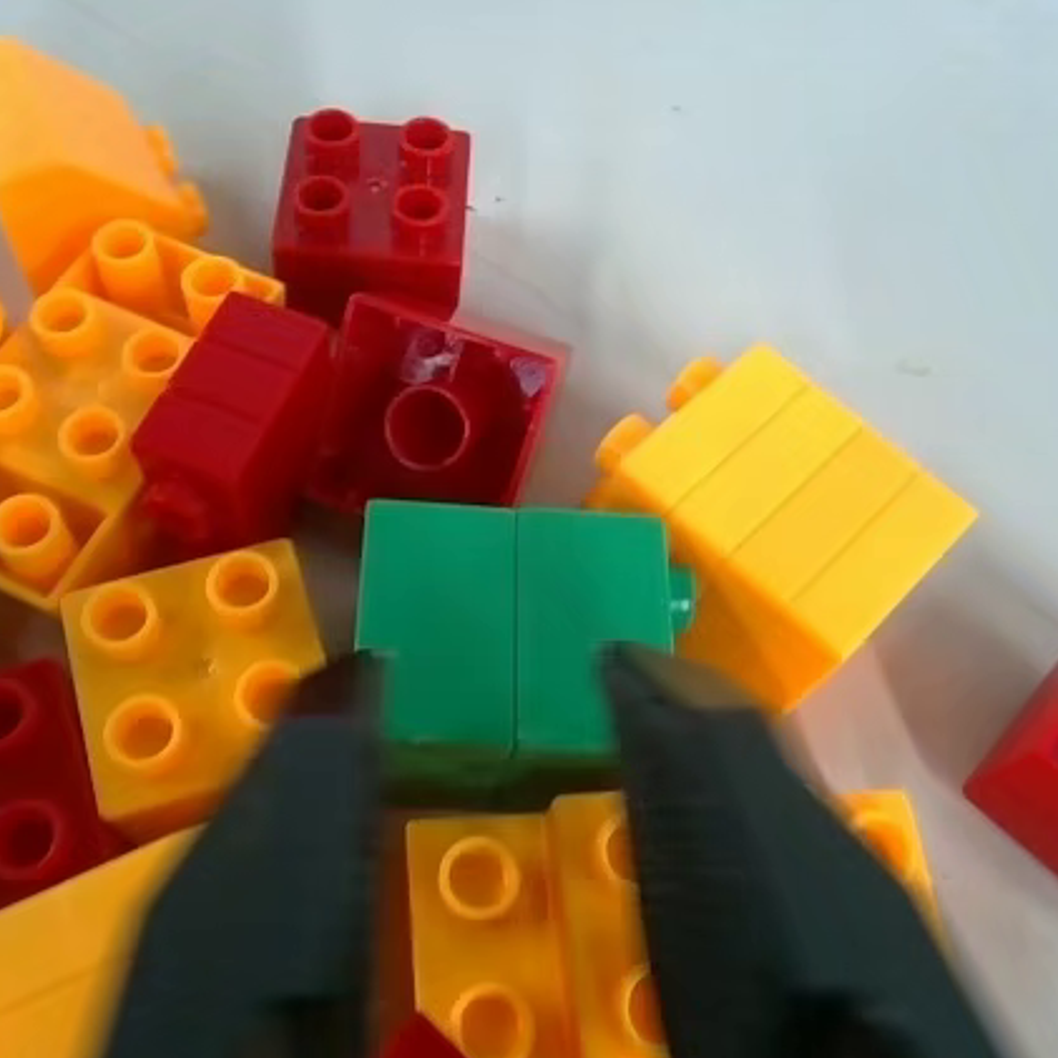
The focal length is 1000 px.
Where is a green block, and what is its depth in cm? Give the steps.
Pixel: (436, 561)
Opposite edges: (436, 506), (436, 775)
Size in the image = 775 - 506 = 269 px
Actual size: about 3.2 cm
Depth = focal length * actual size / size in the image = 1000 * 3.2 / 269 = 11.9 cm
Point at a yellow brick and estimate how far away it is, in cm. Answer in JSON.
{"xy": [189, 654], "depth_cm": 11.5}
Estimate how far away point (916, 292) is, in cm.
17.3
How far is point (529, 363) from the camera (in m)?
0.138
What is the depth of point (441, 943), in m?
0.107
